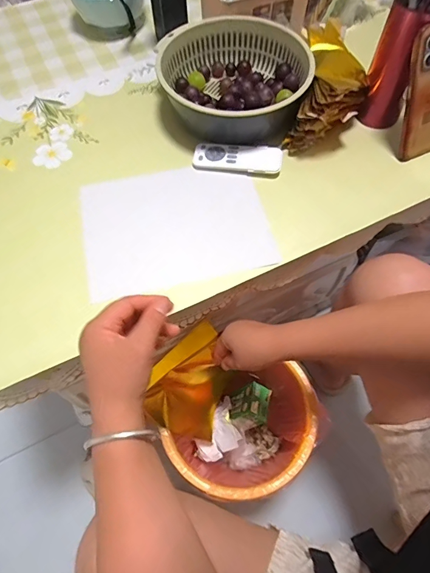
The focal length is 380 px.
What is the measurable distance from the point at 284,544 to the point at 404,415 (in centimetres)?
20.6

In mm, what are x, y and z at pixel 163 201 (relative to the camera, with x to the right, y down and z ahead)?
(-73, -121, 541)

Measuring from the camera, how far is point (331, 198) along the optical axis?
0.544 meters

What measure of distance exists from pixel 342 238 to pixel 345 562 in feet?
1.271

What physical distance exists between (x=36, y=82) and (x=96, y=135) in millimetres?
179

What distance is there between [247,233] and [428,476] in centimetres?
37.3

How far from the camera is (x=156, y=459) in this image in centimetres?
33.6

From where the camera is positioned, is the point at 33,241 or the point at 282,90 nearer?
the point at 33,241

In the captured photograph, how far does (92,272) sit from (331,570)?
0.433 m

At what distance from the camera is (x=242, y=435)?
676 mm

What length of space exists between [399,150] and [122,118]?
1.399 ft

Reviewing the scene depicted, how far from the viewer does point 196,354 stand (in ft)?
1.930

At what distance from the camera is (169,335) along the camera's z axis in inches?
15.78

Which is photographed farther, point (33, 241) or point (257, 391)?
point (257, 391)

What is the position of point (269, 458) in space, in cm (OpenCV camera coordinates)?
(10.2, 31.8, 70.0)

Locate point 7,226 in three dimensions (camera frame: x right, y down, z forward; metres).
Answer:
(-0.282, -0.082, 0.515)

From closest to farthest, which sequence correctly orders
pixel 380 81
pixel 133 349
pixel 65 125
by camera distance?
pixel 133 349
pixel 380 81
pixel 65 125

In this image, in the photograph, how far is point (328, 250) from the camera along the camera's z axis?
0.525 m

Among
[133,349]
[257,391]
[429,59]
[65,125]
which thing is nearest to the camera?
[133,349]

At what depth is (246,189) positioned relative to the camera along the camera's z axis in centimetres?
53.9

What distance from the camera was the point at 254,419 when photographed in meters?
0.665

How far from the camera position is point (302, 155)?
56.8 centimetres

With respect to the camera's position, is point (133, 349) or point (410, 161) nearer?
point (133, 349)
